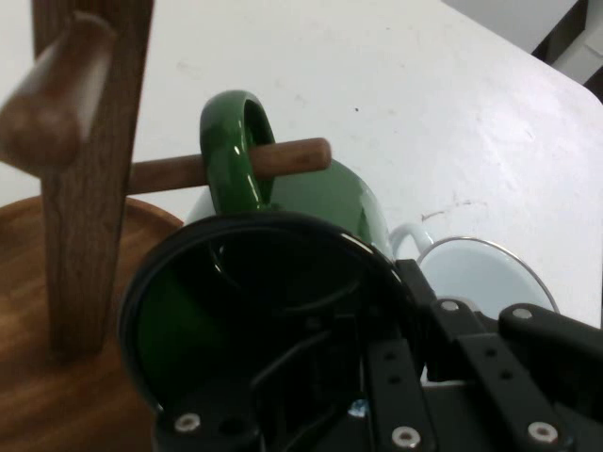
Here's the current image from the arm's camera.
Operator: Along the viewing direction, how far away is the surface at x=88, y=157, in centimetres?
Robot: It's 14.4 cm away.
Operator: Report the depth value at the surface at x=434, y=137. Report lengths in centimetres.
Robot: It's 44.3 cm away.
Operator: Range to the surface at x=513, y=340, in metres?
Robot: The depth is 0.142 m.
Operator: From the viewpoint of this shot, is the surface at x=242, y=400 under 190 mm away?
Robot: yes
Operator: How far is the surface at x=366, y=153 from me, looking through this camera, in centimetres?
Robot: Somewhere near 40.7 cm.
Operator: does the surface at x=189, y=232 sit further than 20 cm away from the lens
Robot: no
